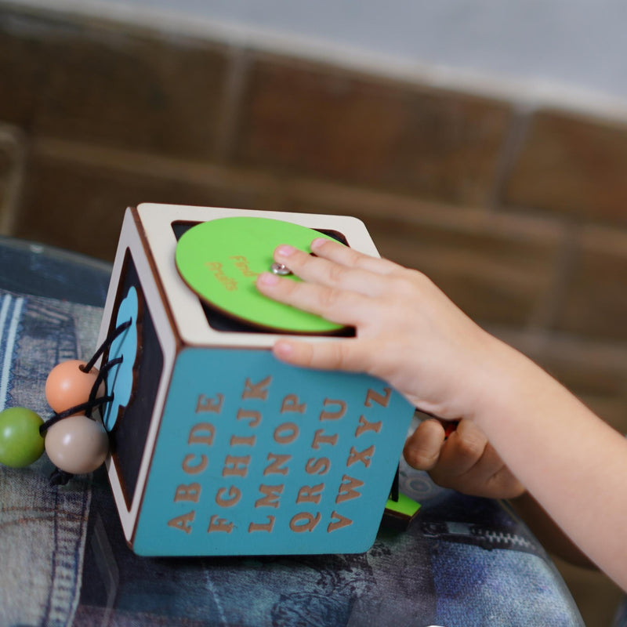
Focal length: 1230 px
From the lens, the blue cloud shape is about 530 millimeters away.
The overall length of the blue cloud shape works out to 63 millimeters.
